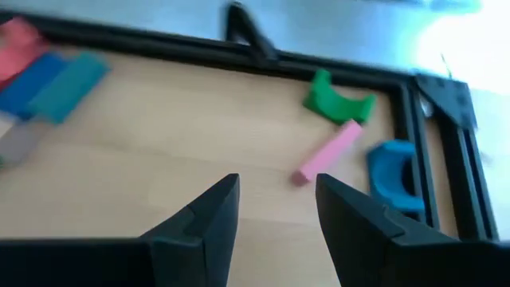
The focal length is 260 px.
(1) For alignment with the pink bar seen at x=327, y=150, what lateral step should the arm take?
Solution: Right 2.2 inches
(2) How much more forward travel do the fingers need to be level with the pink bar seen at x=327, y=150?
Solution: About 4.8 inches
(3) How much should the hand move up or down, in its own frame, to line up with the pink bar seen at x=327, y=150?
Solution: Down 1.3 inches
